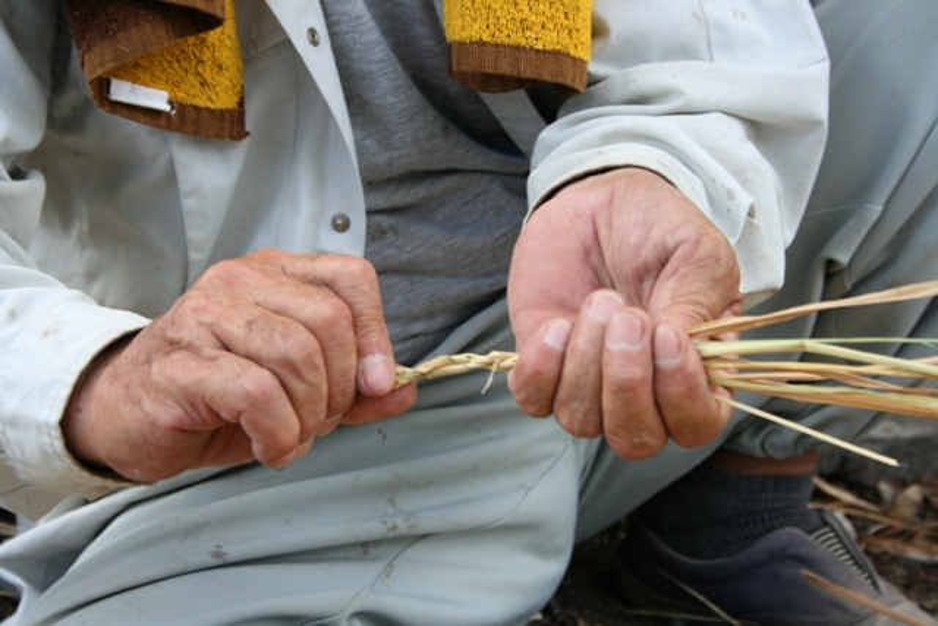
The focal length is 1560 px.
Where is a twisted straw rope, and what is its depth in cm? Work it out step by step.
Pixel: (456, 365)
Opposite edges: (396, 374), (516, 356)
Size in pixels = sqrt((516 - 396)**2 + (374 - 356)**2) = 121 px
Real size ~ 4.7 cm
Distance from the camera = focal length * real size / size in pixels = 1560 * 4.7 / 121 = 60.6 cm
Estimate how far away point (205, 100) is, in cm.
64.0
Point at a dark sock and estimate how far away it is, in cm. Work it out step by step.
Pixel: (729, 510)
Opposite edges: (642, 521), (809, 499)
Size in pixels = sqrt((809 - 642)**2 + (521 - 499)**2) = 168 px
Real size ~ 9.3 cm
Distance from the camera = focal length * real size / size in pixels = 1560 * 9.3 / 168 = 86.4 cm
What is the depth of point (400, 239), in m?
0.726
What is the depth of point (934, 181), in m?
0.724
